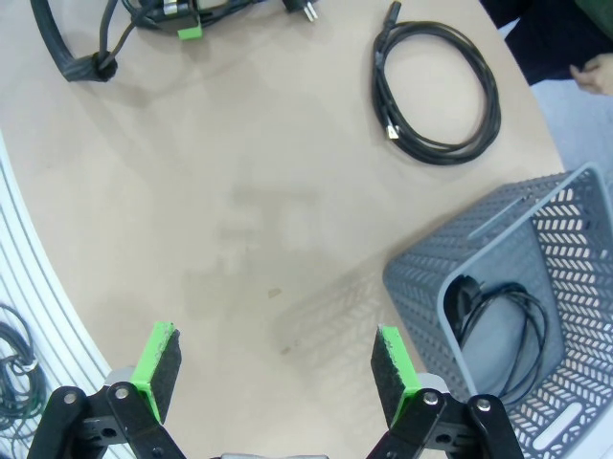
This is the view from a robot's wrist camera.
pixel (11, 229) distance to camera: 0.402 meters
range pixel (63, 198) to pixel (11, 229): 0.248 meters
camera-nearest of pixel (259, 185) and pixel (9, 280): Pixel (259, 185)
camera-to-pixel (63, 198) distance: 0.286 meters
